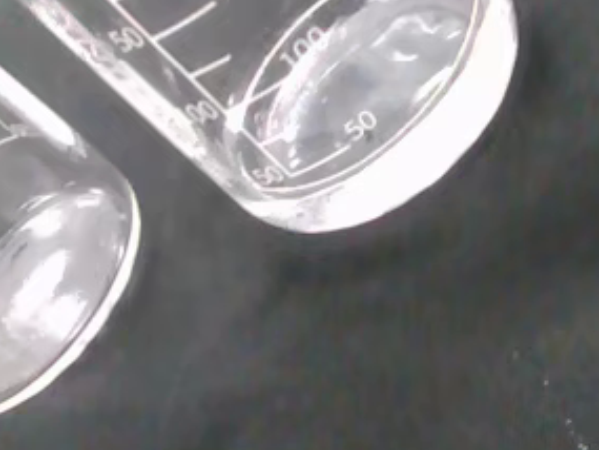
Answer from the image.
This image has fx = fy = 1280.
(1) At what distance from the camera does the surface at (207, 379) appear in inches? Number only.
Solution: 8.8
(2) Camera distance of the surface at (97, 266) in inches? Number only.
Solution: 10.2
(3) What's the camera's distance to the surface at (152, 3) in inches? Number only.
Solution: 7.4
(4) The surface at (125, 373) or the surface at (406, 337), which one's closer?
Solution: surface at (406, 337)
